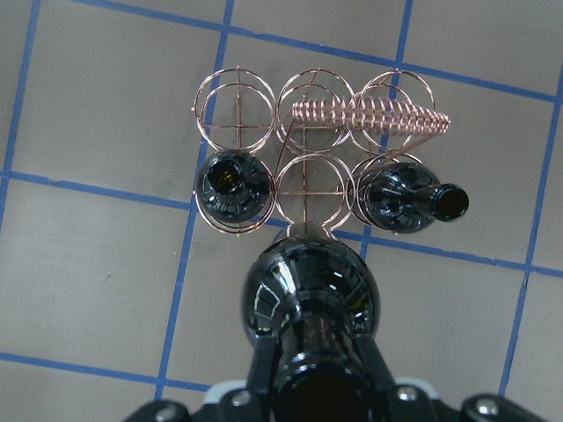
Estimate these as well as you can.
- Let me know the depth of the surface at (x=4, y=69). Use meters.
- The range from the camera to the surface at (x=4, y=69) is 0.518 m.
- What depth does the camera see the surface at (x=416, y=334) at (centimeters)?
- The surface at (x=416, y=334) has a depth from the camera of 56.6 cm.
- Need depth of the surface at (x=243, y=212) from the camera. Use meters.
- The camera sees the surface at (x=243, y=212) at a depth of 0.383 m.
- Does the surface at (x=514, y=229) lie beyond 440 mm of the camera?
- yes
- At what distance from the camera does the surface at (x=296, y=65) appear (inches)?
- The distance from the camera to the surface at (x=296, y=65) is 21.3 in.
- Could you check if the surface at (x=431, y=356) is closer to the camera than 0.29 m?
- no
